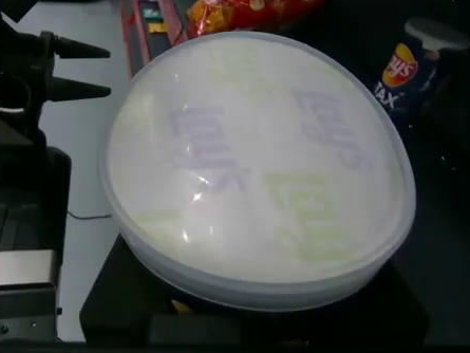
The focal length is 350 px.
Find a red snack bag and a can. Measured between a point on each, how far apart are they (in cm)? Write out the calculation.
Red snack bag: pixel (235, 8), depth ≈ 69.2 cm
Can: pixel (430, 48), depth ≈ 36.0 cm
Offset in the image plane ≈ 25.9 cm
Depth offset = 69.2 - 36.0 = 33.2 cm
Distance = √(offset in the image plane² + depth offset²) = √(25.9² + 33.2²) = 42.1 cm
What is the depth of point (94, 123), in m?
1.799
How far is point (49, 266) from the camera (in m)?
0.427
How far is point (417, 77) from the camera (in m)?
0.383
